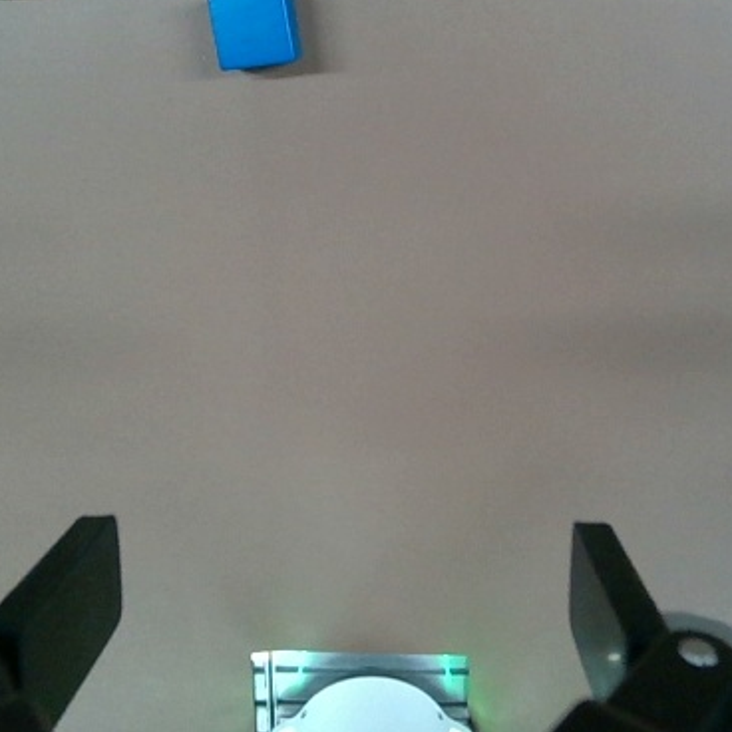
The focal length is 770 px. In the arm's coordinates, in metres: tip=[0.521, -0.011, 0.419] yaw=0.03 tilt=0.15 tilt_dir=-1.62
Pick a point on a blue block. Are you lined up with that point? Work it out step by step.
Blue block: pixel (255, 18)
Going straight down, the gripper lands at: (389, 193)
Error right in the image ≈ -0.082 m
Error up in the image ≈ 0.123 m
Image right, in the arm's axes = (cos(yaw), sin(yaw)) = (cos(0.03), sin(0.03)) = (1.000, 0.030)
Image up, in the arm's axes = (-sin(yaw), cos(yaw)) = (-0.030, 1.000)
Move = error right × image right + error up × image up = -0.082 × (1.000, 0.030) + 0.123 × (-0.030, 1.000) = (-0.086, 0.121) m
Goal = tip + move = (0.521, -0.011) + (-0.086, 0.121) = (0.435, 0.110) m
Distance to move = √((-0.086)² + 0.121²) = 0.148 m
Lined up (within 0.02 m)? 0.148 ≥ 0.02, so no
